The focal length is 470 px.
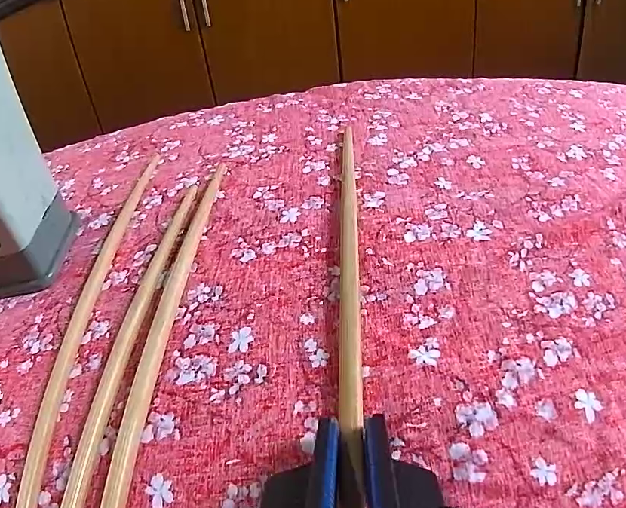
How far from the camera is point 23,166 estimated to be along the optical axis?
181 millimetres

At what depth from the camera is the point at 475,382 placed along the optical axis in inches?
5.07

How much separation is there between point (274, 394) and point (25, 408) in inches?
3.81

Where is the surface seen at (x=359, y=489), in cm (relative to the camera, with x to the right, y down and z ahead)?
(1.1, 5.9, 10.6)

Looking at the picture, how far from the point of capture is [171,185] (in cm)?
23.6

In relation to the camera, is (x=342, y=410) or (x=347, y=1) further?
(x=347, y=1)

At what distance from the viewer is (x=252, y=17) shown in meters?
1.16

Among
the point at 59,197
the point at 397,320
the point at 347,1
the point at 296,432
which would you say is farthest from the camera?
the point at 347,1

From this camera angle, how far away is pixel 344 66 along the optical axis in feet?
4.21

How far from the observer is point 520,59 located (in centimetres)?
127.6

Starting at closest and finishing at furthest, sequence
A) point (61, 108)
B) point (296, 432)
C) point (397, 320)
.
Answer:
point (296, 432) < point (397, 320) < point (61, 108)

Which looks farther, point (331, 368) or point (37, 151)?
point (37, 151)

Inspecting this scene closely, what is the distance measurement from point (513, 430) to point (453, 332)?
0.130ft

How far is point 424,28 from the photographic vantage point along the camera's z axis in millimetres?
1212

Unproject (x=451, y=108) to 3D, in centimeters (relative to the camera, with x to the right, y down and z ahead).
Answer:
(8.3, -9.2, 27.1)

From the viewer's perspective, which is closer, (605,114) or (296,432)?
(296,432)

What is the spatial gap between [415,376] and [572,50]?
1.54 m

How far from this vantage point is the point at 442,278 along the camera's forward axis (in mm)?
163

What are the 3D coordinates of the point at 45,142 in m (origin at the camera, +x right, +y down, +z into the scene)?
(-0.862, -0.386, 1.301)

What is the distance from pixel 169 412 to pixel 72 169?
209 mm

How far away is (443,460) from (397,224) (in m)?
0.10

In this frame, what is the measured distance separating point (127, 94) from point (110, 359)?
51.77 inches

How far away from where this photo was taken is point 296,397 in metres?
0.13
